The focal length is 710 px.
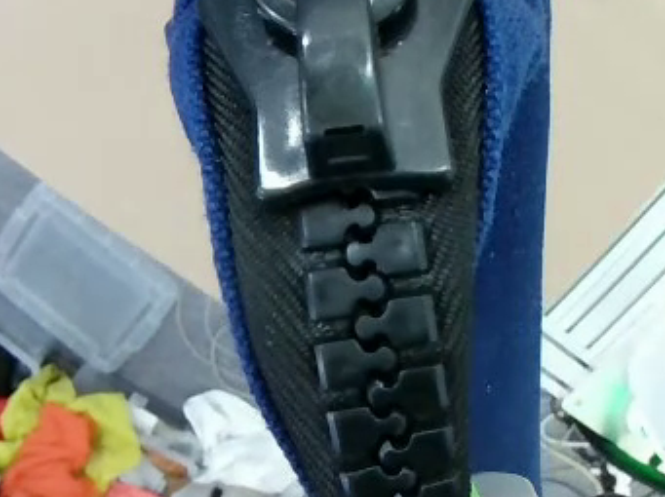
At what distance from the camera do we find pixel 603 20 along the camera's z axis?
1.323 ft

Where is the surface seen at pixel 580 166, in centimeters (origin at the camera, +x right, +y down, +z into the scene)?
(16.2, -5.4, 44.4)

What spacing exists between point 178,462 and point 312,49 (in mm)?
1677

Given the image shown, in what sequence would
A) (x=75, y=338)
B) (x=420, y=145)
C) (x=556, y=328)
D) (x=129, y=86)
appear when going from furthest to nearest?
(x=75, y=338)
(x=556, y=328)
(x=129, y=86)
(x=420, y=145)

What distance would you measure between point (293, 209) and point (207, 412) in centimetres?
161.2

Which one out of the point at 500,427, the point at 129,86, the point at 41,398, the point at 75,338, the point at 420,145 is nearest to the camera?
the point at 420,145

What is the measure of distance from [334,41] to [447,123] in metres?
0.015

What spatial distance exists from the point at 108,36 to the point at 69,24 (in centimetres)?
2.9

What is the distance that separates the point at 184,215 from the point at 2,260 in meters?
1.241

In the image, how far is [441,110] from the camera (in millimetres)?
75

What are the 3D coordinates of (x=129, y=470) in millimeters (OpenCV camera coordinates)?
(-467, 507, 1526)

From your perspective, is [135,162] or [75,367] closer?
[135,162]

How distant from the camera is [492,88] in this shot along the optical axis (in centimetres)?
8.7

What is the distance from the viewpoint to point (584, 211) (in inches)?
17.95

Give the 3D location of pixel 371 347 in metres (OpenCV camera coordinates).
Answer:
(0.004, 0.011, 0.075)

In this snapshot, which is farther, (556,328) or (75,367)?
(75,367)

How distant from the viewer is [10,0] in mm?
418

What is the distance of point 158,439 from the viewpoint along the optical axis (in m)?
1.599

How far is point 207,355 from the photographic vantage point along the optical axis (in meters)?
1.589

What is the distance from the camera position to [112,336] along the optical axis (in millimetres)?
1581

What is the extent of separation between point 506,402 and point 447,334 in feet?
0.201

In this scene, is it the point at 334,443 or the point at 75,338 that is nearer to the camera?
the point at 334,443

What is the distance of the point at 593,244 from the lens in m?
0.465
